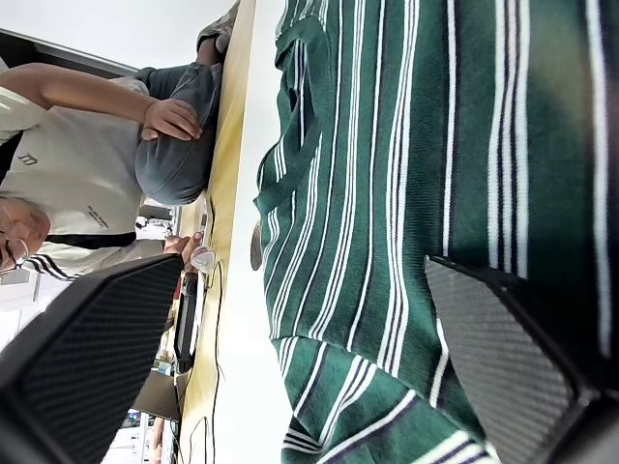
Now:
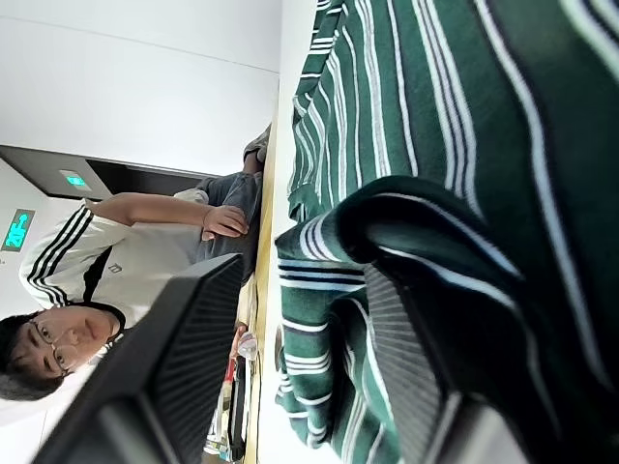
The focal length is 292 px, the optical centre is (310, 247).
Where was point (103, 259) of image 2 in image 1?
[11, 146]
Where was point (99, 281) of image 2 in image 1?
[7, 173]
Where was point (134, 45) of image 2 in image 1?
out of view
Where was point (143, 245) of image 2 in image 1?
[63, 136]
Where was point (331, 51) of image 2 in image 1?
out of view
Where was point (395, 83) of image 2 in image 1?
out of view
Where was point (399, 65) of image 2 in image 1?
out of view
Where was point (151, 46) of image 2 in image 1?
out of view
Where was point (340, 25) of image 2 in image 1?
out of view
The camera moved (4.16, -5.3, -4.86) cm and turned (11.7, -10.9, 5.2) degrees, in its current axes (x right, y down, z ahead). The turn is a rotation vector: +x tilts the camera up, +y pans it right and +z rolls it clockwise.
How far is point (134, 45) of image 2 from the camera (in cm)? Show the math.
Same point in image 1: out of view, so can't triangulate
Depth ≈ 132.3 cm
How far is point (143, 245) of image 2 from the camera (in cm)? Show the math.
Same point in image 1: (63, 136)
Lens distortion: small
With the camera's turn undone = (63, 136) rotated by (-11.7, 10.9, -5.2) degrees = (149, 226)
Parallax in y = 226 − 245 = -19 px
Pixels from centre = 226 − 247 = -21 px
Depth = (focal length × move down − pixels from centre × move ahead) / parallax = (292 × (-5.3) − (-21) × (-4.86)) / (-19) = (-1547.6 − 102.06) / (-19) = -1649.66 / (-19) = 86.8 cm
